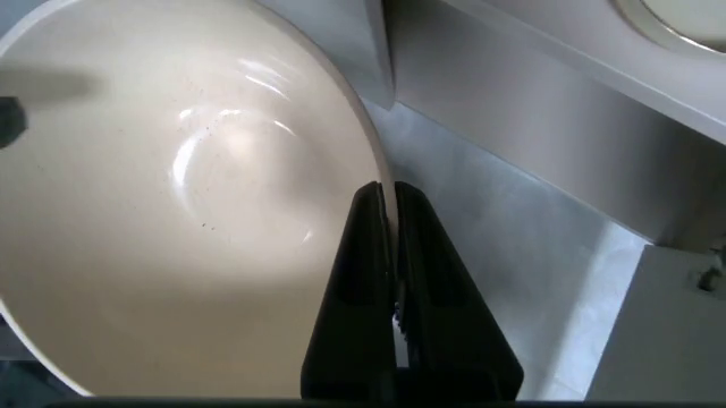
How far apart are the spot at x=585, y=271 and the spot at x=573, y=300 in real space, point to point in inches? Answer: About 2.0 inches
Could you figure out which of the spot at x=475, y=59 and the spot at x=573, y=300 is farther away? Answer: The spot at x=573, y=300
Checking: how far is the spot at x=585, y=271 from my camera right now in inches? Answer: About 23.2 inches
At what distance from the camera does the spot at x=685, y=42 appear in inches? Answer: About 7.0 inches
How far is the spot at x=441, y=65 from me, looking through this camera in inches? Answer: About 19.0 inches
i need the depth for the spot at x=592, y=253
(in inches) Answer: About 23.1 inches
